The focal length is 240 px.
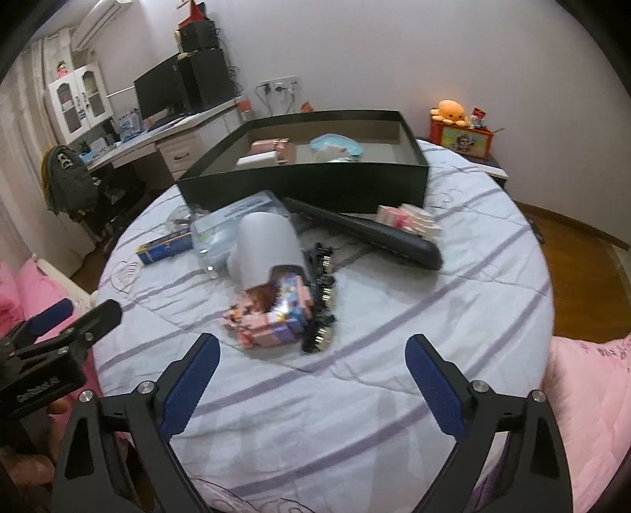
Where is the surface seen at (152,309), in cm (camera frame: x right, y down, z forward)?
(-14.7, 3.5, 19.0)

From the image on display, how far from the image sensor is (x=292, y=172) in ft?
0.708

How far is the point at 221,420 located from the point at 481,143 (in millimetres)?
1414

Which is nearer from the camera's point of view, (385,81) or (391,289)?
(391,289)

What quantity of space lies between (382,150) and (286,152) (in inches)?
6.08

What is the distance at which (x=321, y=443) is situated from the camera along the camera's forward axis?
109 millimetres

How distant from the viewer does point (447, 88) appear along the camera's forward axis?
2.925 feet

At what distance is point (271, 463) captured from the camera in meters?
0.103

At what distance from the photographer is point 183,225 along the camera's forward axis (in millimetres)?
251

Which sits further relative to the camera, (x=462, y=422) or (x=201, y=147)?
(x=201, y=147)

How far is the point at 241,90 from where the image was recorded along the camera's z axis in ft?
3.861

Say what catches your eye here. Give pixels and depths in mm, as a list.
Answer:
- orange plush (450, 111): 844 mm
- pink brick model (268, 316): 148 mm

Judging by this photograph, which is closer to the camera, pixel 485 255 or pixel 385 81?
pixel 485 255

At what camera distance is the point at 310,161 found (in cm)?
33.5

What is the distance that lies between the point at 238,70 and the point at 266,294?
1602 mm

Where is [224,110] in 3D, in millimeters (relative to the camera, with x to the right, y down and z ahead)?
(-479, -888, 1069)

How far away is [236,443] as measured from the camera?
113 mm

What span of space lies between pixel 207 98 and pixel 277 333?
4.534ft
